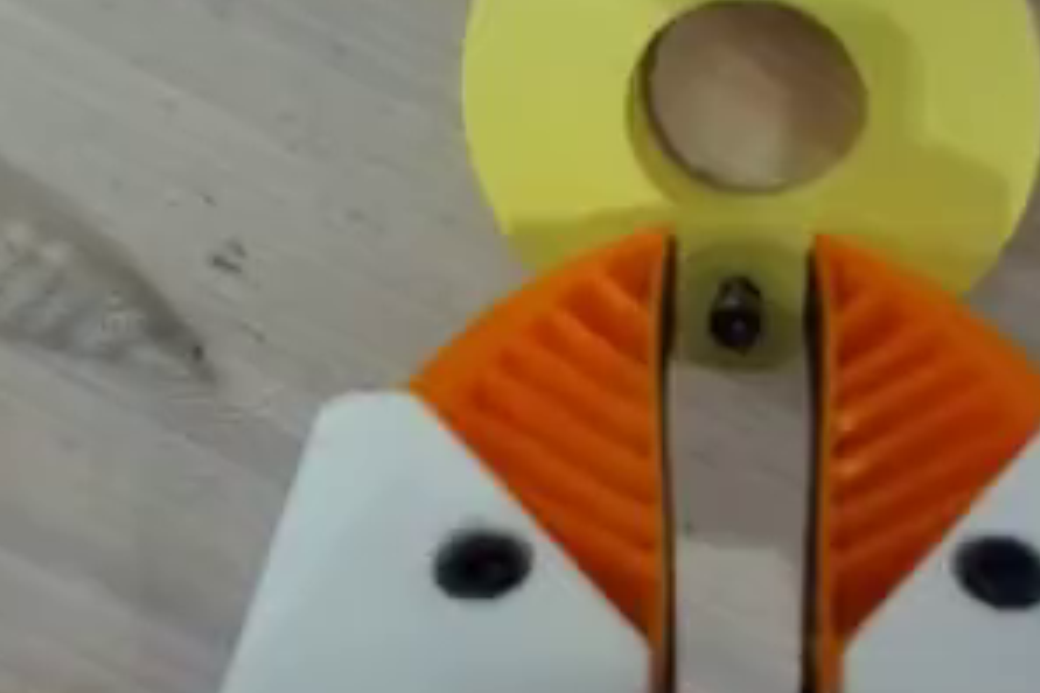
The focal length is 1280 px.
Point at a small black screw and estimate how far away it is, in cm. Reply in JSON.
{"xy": [484, 561], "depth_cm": 14.6}
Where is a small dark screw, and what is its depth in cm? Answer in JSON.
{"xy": [740, 306], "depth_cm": 20.3}
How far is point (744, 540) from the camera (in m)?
0.244
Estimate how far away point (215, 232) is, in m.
0.234
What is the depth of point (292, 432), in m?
0.248
